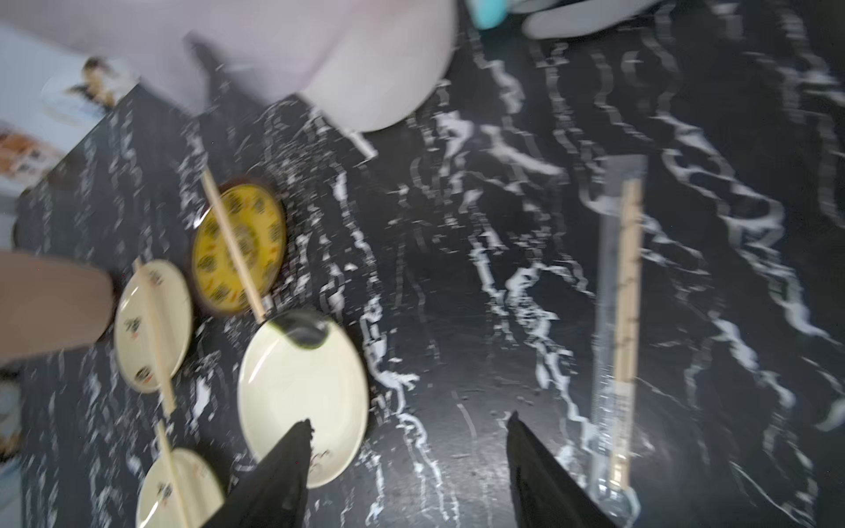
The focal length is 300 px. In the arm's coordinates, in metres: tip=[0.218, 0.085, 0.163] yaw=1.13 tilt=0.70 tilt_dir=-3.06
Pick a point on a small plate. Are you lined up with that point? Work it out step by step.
Small plate: pixel (168, 292)
Going straight down, the gripper lands at: (484, 361)
Error right in the image ≈ -0.392 m
Error up in the image ≈ 0.054 m
Image right, in the arm's axes = (cos(yaw), sin(yaw)) = (cos(1.13), sin(1.13)) = (0.427, 0.904)
Image up, in the arm's axes = (-sin(yaw), cos(yaw)) = (-0.904, 0.427)
Move = error right · image right + error up · image up = -0.392 · (0.427, 0.904) + 0.054 · (-0.904, 0.427) = (-0.216, -0.331) m
Target = tip + move = (0.218, 0.085) + (-0.216, -0.331) = (0.002, -0.246) m
Distance to move = √((-0.216)² + (-0.331)²) = 0.395 m
Lined up (within 0.02 m)? 0.395 ≥ 0.02, so no
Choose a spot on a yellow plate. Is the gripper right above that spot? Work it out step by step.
Yellow plate: pixel (256, 215)
Going straight down, the gripper lands at: (484, 361)
Error right in the image ≈ -0.247 m
Error up in the image ≈ 0.133 m
Image right, in the arm's axes = (cos(yaw), sin(yaw)) = (cos(1.13), sin(1.13)) = (0.427, 0.904)
Image up, in the arm's axes = (-sin(yaw), cos(yaw)) = (-0.904, 0.427)
Move = error right · image right + error up · image up = -0.247 · (0.427, 0.904) + 0.133 · (-0.904, 0.427) = (-0.226, -0.166) m
Target = tip + move = (0.218, 0.085) + (-0.226, -0.166) = (-0.008, -0.081) m
Distance to move = √((-0.226)² + (-0.166)²) = 0.280 m
Lined up (within 0.02 m)? 0.280 ≥ 0.02, so no
